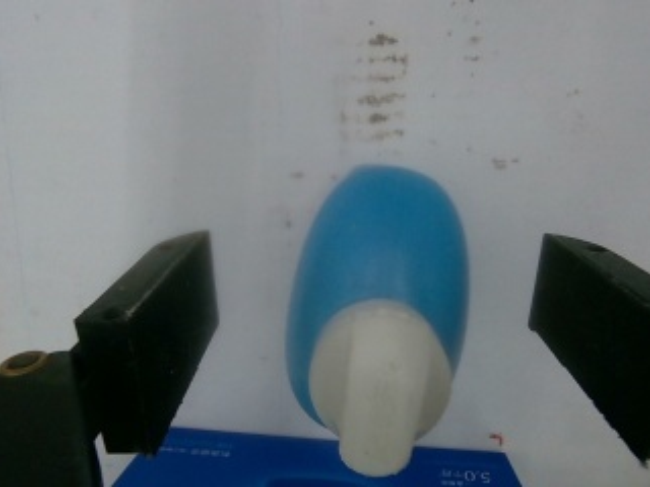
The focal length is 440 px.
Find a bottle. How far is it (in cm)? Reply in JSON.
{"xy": [380, 287], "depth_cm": 11.4}
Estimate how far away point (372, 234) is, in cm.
12.0
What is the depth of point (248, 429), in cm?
31.1
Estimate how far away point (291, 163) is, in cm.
27.8
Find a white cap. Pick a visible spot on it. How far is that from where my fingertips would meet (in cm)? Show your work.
Where the fingertips would meet: at (369, 273), depth ≈ 11.4 cm
White cap: at (380, 366), depth ≈ 9.4 cm
Ahead = object depth − fingertip depth = 9.4 − 11.4 = -2.0 cm
Right of the fingertips ≈ 0.1 cm
Down from the fingertips ≈ 1.9 cm
Distance = √(ahead² + right² + down²) = √((-2.0)² + 0.1² + 1.9²) = 2.8 cm
